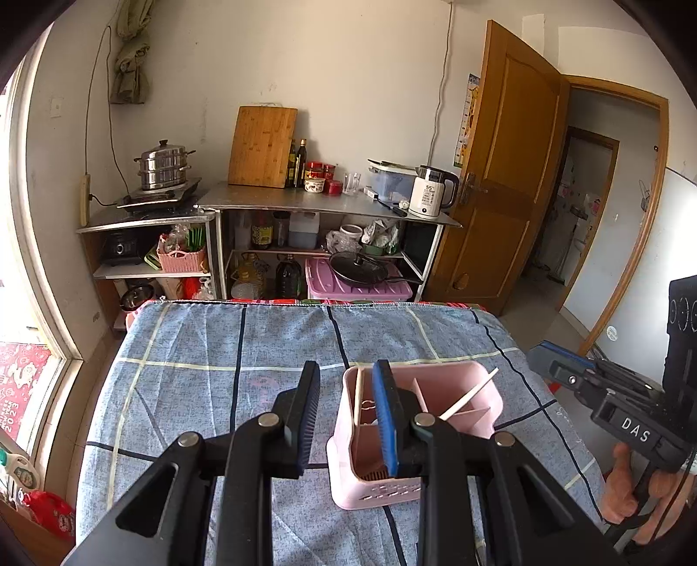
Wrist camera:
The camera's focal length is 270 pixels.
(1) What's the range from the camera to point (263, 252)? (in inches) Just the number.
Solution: 55.0
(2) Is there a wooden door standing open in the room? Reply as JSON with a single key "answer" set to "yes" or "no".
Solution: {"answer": "yes"}
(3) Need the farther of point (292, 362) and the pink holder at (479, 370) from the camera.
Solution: point (292, 362)
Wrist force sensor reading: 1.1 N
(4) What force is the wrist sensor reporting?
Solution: 1.1 N
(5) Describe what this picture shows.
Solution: Black gripper jaws reach over a table with a blue checked cloth and a pink plastic container, with metal kitchen shelves, a cutting board and an open wooden door behind, and a hand holding another black gripper at the right.
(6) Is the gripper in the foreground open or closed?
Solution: It is open
